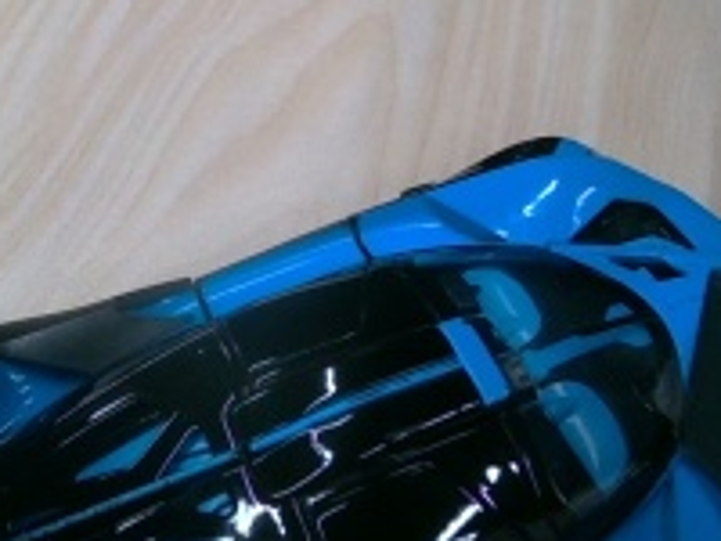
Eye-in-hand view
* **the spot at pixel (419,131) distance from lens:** 160 mm
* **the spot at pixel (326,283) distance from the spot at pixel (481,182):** 32 mm
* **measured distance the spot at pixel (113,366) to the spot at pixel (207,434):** 17 mm
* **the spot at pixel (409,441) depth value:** 89 mm
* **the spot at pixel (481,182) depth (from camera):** 122 mm
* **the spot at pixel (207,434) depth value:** 89 mm
